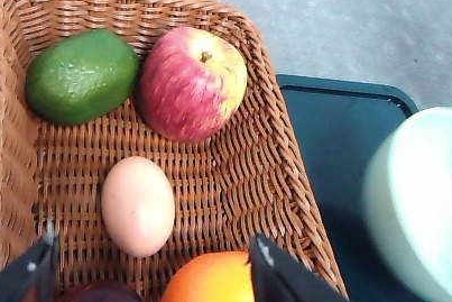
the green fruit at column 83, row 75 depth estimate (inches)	12.2
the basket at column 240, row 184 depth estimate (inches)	13.7
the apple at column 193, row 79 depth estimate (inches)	12.5
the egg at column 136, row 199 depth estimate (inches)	11.5
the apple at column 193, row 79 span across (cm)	6.7
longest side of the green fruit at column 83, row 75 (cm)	7.5
